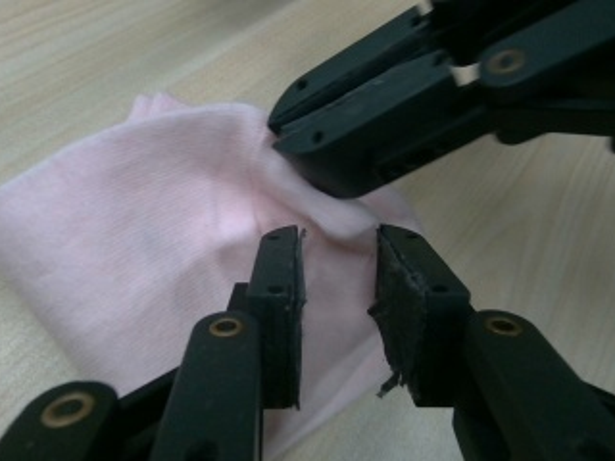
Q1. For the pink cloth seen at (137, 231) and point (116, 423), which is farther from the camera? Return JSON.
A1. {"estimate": "pink cloth seen at (137, 231)"}

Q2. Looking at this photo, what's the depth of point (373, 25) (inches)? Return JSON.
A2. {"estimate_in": 7.1}

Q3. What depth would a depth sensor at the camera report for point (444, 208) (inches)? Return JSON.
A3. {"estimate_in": 6.1}

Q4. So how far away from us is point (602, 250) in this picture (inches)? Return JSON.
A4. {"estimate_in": 6.9}

